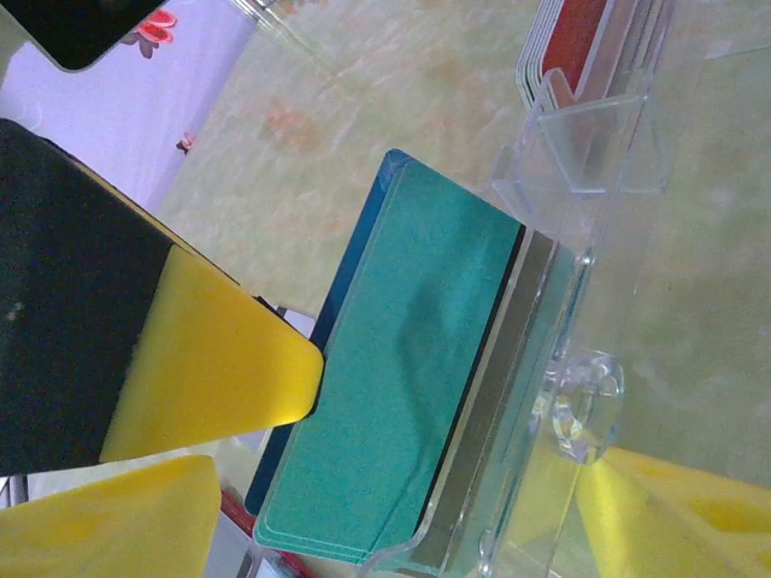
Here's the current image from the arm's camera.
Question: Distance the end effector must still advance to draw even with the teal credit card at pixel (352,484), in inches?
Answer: Around 0.3 inches.

